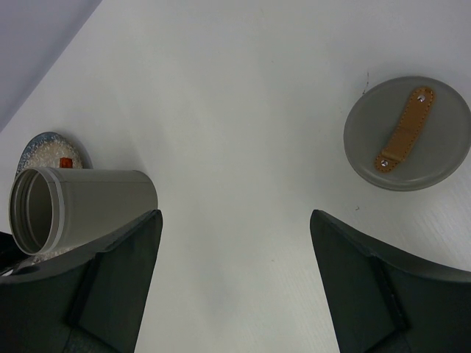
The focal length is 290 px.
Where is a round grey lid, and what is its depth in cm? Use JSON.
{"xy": [440, 148], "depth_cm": 24.9}
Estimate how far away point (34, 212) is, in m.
0.375
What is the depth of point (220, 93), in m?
0.388
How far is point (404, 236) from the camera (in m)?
0.282
